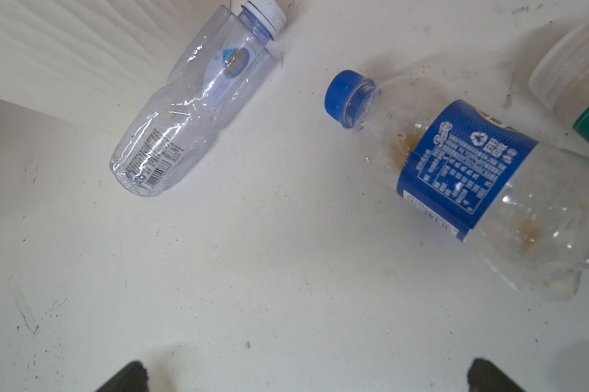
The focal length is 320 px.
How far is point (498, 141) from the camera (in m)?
0.146
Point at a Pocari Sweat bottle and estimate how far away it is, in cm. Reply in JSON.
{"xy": [225, 64], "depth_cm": 24.3}
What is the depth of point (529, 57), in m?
0.200
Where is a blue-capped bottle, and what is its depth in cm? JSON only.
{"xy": [519, 195], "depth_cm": 13.7}
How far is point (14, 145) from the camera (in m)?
0.440
